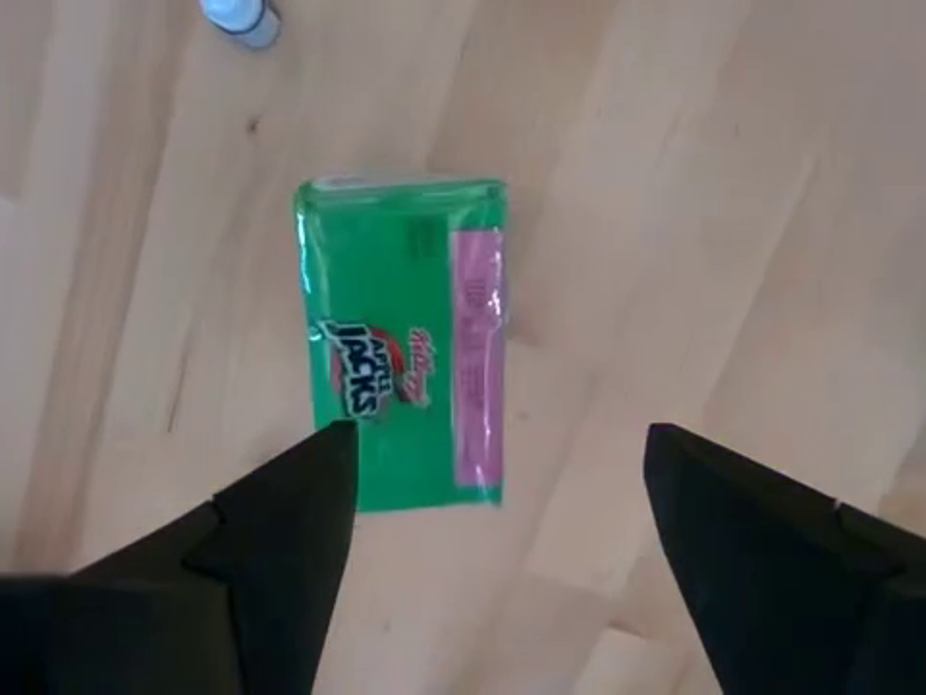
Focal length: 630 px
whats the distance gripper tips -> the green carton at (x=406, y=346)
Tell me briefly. About 31 mm straight-line.
